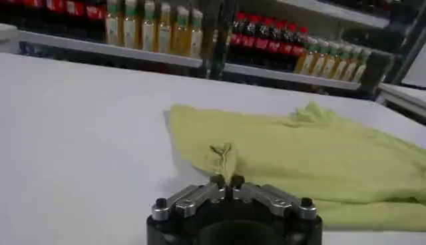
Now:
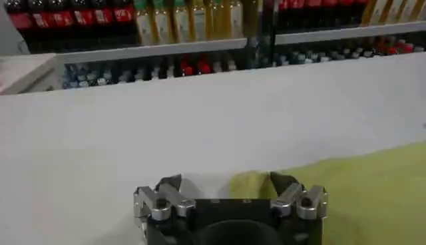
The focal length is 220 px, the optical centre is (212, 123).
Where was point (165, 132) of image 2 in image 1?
[104, 99]
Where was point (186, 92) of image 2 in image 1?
[130, 79]
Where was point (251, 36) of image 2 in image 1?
[206, 60]
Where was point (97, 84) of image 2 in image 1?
hidden
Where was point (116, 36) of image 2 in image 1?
[84, 30]
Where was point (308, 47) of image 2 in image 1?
[254, 81]
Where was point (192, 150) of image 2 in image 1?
[120, 112]
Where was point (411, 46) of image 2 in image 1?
hidden
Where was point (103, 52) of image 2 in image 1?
[67, 40]
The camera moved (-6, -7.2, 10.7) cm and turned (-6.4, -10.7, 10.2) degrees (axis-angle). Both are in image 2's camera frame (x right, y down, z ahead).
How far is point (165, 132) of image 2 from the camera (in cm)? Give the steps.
Same point in image 1: (104, 99)
Lens distortion: small
Without the rotation = (104, 99) rotated by (6.4, 10.7, -10.2) degrees = (146, 91)
Parallax in y = 91 - 132 = -41 px
Pixels from centre = 91 - 123 = -32 px
Depth = (focal length · move down - pixels from centre · move ahead) / parallax = (220 · (-7.2) - (-32) · 10.7) / (-41) = (-1584 - (-342.4)) / (-41) = -1241.6 / (-41) = 30.3 cm
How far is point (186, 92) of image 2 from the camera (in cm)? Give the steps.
Same point in image 1: (130, 79)
Lens distortion: small
Without the rotation = (130, 79) rotated by (6.4, 10.7, -10.2) degrees = (164, 67)
Parallax in y = 67 - 92 = -25 px
Pixels from centre = 67 - 123 = -56 px
Depth = (focal length · move down - pixels from centre · move ahead) / parallax = (220 · (-7.2) - (-56) · 10.7) / (-25) = (-1584 - (-599.2)) / (-25) = -984.8 / (-25) = 39.4 cm
